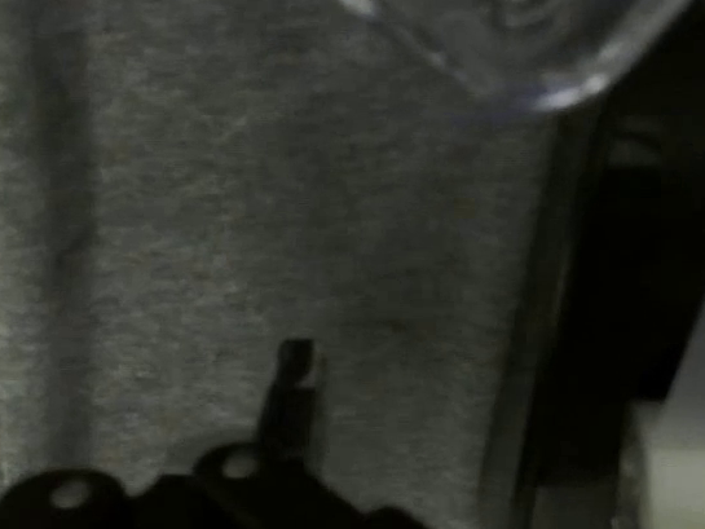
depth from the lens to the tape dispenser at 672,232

14.1 centimeters

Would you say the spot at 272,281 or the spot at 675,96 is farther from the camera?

the spot at 272,281

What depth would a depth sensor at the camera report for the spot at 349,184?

16.7 centimeters

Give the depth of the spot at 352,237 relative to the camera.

17.1 centimeters

